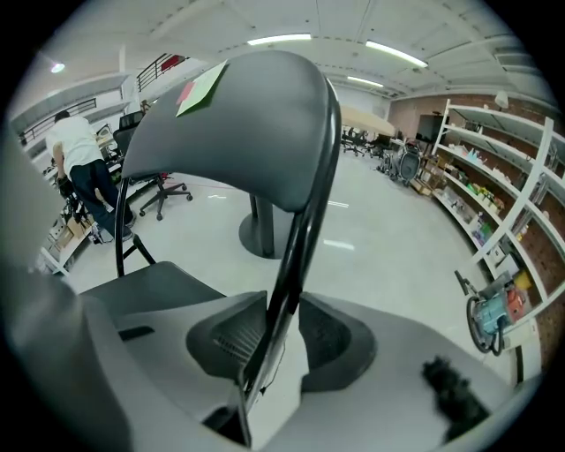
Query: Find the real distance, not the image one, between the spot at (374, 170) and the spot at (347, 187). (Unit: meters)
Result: 1.578 meters
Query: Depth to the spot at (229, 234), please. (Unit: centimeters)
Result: 98.7 centimeters
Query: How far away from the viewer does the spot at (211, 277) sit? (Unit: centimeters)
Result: 71.9 centimeters
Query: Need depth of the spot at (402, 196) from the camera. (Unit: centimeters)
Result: 171.3 centimeters
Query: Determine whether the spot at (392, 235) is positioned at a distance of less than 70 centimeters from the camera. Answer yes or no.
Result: no
